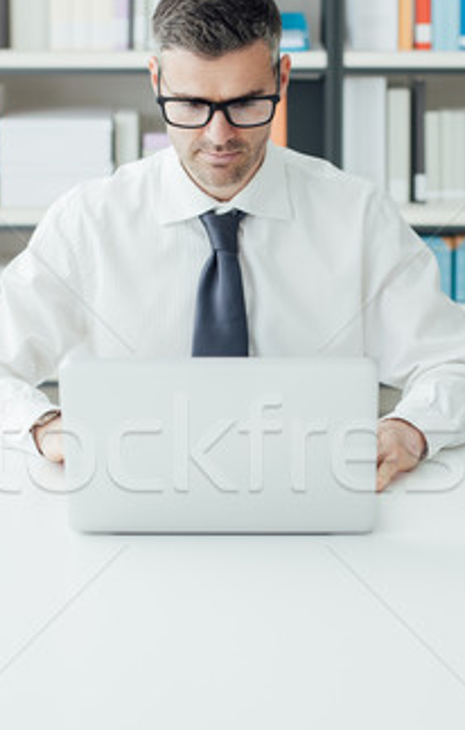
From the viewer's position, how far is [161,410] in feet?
4.69

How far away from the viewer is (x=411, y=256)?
2.10 metres

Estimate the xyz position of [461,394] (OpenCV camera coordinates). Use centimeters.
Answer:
(25, 3, 183)

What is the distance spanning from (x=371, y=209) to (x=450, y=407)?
0.39 metres

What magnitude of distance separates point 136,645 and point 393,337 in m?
0.92

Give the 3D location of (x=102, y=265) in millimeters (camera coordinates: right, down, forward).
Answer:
(-156, -119, 2033)

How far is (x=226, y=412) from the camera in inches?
56.3

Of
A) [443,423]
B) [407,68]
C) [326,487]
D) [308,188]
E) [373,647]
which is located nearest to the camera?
[373,647]

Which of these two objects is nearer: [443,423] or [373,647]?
[373,647]

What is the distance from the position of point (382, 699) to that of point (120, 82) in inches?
121

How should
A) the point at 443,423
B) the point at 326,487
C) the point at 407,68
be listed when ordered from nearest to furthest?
1. the point at 326,487
2. the point at 443,423
3. the point at 407,68

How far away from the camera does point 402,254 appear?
82.5 inches

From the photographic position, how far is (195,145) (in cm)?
191

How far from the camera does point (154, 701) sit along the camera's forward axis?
1.13 m

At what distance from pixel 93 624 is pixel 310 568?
22 cm

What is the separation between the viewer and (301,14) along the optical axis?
12.6 ft

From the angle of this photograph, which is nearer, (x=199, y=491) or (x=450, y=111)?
(x=199, y=491)

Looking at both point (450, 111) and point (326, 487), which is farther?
point (450, 111)

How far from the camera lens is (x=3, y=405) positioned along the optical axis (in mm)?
1784

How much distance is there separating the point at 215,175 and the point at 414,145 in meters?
1.83

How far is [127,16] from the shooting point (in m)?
3.65

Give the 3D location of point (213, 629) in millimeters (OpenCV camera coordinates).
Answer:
(-15, 201, 1272)

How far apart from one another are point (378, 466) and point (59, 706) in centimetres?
61
